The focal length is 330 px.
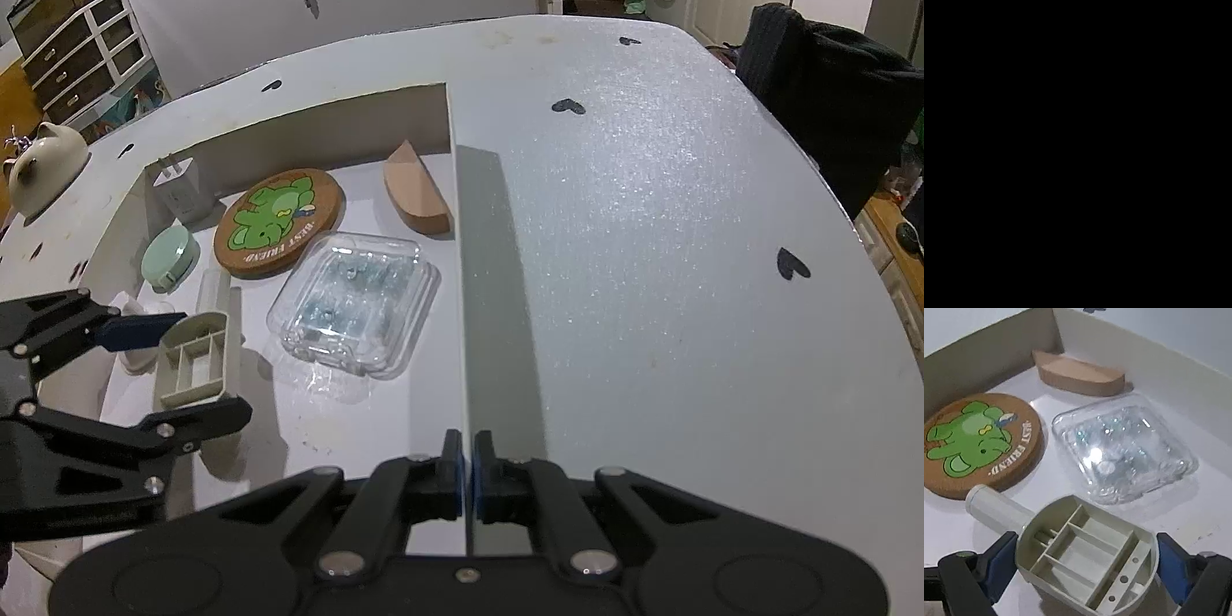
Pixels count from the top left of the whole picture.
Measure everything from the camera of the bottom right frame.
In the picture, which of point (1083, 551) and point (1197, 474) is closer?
point (1083, 551)

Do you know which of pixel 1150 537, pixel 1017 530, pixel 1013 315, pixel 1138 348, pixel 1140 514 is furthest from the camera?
pixel 1013 315

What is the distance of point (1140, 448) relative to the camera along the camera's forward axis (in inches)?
8.69

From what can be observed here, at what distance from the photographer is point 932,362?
0.772 ft

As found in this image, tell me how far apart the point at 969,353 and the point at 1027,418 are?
8.0 cm

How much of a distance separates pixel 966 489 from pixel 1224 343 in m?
0.292

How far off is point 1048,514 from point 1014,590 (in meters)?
0.048

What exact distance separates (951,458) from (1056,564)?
0.380 ft

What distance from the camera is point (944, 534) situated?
18.6 cm

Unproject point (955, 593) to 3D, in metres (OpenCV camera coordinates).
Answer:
(-0.032, 0.034, 0.077)

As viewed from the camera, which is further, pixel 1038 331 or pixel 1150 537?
pixel 1038 331

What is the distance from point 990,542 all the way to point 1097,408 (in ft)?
0.416

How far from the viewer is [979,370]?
26.5 cm

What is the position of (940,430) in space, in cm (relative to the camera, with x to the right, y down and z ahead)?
(-10.2, -2.3, 23.2)

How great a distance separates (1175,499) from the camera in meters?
0.194

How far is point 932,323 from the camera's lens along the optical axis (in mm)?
388

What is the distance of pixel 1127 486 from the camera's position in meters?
0.201

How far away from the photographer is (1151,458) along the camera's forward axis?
21.5cm

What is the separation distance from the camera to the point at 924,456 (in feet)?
0.709

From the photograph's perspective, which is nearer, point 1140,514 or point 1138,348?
point 1140,514

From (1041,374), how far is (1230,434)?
15.7cm

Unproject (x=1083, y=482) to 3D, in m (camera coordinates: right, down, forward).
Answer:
(0.003, 0.013, 0.205)

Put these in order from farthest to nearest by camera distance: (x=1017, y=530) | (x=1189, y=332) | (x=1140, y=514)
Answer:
(x=1189, y=332)
(x=1140, y=514)
(x=1017, y=530)
